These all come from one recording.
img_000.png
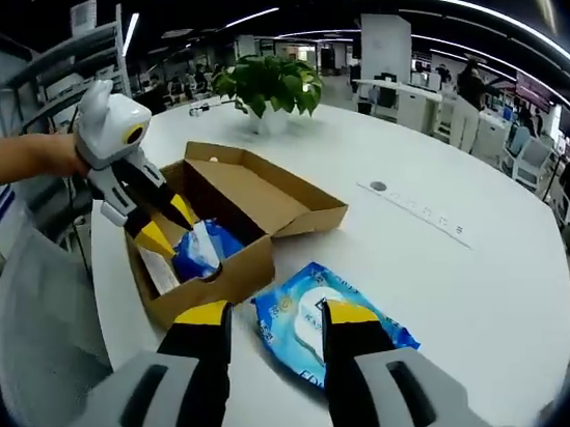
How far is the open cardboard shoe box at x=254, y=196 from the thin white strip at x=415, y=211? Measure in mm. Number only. 320
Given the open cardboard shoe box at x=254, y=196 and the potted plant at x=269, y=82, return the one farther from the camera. potted plant
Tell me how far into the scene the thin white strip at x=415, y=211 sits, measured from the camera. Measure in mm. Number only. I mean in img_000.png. 392
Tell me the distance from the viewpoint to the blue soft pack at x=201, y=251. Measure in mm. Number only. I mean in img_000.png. 256
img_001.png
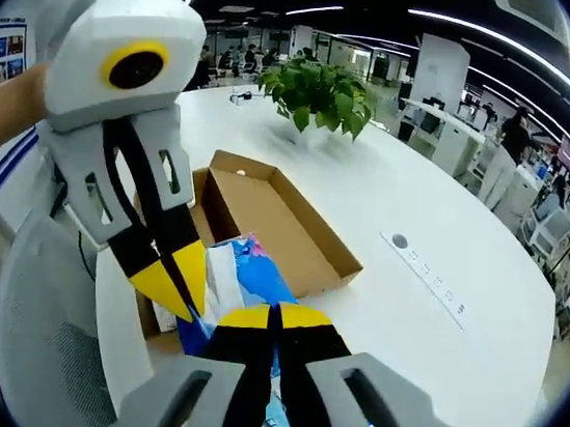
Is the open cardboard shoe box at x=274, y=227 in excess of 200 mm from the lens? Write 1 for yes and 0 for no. 1
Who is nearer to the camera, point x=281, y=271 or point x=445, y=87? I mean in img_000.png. point x=281, y=271
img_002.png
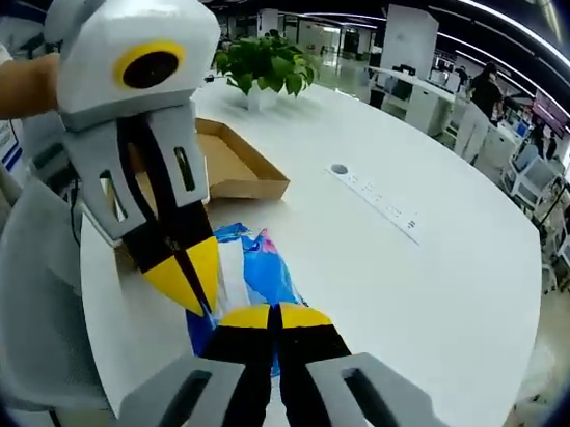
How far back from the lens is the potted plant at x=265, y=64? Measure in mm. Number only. 585
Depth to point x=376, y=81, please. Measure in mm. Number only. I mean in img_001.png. 4947
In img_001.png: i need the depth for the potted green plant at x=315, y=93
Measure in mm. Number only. 541
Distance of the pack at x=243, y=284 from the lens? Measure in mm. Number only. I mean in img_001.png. 135
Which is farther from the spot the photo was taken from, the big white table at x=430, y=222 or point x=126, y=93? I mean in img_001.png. big white table at x=430, y=222
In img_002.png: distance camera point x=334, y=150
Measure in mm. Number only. 567
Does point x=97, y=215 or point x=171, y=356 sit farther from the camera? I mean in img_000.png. point x=97, y=215
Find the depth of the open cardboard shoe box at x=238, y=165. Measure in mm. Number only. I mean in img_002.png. 443
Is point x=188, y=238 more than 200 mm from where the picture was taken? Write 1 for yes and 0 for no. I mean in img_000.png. 1
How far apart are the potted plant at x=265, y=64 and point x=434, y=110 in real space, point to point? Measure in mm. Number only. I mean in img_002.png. 2688
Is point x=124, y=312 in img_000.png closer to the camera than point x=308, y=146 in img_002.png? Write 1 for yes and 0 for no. 1
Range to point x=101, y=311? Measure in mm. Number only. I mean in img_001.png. 235
